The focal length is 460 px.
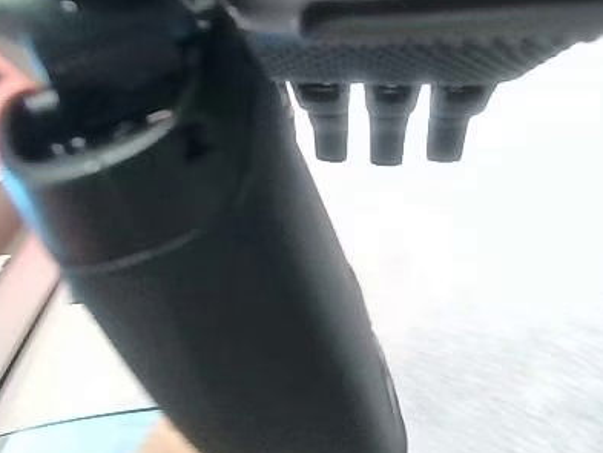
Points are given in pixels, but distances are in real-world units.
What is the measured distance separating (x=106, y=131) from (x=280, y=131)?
20 mm

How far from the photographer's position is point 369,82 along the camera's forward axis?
0.256 ft

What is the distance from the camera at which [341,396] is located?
80 mm

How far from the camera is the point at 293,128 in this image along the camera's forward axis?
2.63 inches

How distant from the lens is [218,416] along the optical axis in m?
0.074

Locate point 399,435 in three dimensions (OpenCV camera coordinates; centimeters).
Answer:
(2.1, 4.5, 10.1)

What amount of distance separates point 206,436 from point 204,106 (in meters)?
0.054

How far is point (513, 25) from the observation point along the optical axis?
52mm

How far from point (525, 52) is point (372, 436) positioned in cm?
7.3

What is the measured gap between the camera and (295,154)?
64mm

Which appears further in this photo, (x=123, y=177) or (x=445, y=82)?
(x=445, y=82)

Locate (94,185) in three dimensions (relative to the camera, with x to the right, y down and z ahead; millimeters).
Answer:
(-22, -5, 52)

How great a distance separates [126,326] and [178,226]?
17 mm

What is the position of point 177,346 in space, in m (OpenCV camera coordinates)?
(-0.016, 0.016, 0.065)

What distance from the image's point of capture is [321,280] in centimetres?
6.9

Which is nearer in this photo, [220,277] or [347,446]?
[220,277]

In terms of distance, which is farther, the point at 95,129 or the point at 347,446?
the point at 347,446

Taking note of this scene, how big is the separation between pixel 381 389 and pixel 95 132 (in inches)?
2.63

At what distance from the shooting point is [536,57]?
0.203ft

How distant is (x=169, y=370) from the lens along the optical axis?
67mm
